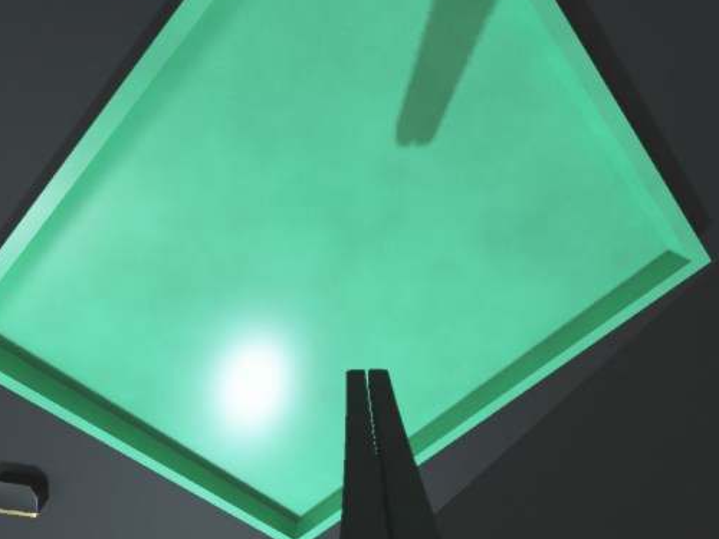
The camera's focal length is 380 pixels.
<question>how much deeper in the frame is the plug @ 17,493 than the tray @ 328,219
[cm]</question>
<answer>The gap is 3.5 centimetres.</answer>
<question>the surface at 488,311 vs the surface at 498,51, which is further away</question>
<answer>Farther: the surface at 488,311</answer>
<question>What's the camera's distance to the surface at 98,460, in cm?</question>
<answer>21.3 centimetres from the camera.</answer>
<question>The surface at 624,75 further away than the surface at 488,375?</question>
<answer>Nope.</answer>
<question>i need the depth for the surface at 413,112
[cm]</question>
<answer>I'd estimate 15.6 centimetres.</answer>
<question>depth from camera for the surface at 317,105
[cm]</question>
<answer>Somewhere near 15.1 centimetres.</answer>
